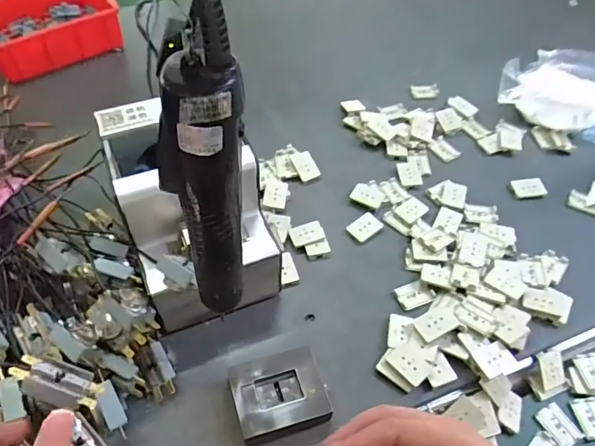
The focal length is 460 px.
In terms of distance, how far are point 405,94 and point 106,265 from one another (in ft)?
1.605

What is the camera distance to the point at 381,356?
43.9cm

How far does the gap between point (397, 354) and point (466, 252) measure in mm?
147

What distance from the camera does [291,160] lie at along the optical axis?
588 mm

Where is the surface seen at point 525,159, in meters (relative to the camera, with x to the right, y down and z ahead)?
(0.290, -0.080, 0.609)

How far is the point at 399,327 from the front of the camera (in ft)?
1.501

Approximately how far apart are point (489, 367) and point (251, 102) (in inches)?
18.19

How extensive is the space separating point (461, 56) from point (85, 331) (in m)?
0.658

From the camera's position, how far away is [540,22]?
821 millimetres

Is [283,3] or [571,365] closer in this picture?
[571,365]

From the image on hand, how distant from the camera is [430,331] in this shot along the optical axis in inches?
17.50

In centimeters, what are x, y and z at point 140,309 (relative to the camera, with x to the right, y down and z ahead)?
(-13.3, 7.4, 38.3)

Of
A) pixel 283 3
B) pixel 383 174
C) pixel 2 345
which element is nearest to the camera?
pixel 2 345

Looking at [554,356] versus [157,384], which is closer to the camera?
[157,384]

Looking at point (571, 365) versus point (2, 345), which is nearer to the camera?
point (2, 345)

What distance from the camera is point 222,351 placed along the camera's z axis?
0.447 metres

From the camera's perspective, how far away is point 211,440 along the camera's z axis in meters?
0.395

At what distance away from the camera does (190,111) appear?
0.207 meters

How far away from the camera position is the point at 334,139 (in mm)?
630

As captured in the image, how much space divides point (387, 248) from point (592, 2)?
65.9 centimetres

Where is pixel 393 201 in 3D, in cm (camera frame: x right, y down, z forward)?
(11.6, -2.6, 56.7)

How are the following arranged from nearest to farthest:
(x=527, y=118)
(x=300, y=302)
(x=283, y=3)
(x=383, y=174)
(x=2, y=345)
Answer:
(x=2, y=345)
(x=300, y=302)
(x=383, y=174)
(x=527, y=118)
(x=283, y=3)

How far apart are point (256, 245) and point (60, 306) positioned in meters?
0.188
